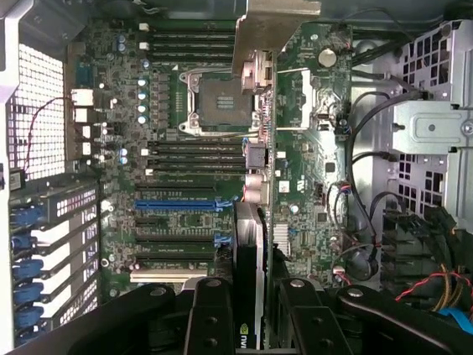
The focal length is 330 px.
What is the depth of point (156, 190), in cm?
37.4
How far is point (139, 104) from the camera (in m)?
0.369
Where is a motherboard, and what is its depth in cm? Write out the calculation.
Position in the image: (187, 145)
Opposite edges: (82, 160), (343, 156)
Apparent size = √((343 - 82)² + (160 - 156)²) = 261 px
Actual size ≈ 29.2 cm
Depth = focal length · actual size / apparent size = 330 · 29.2 / 261 = 36.9 cm
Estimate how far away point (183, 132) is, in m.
0.372
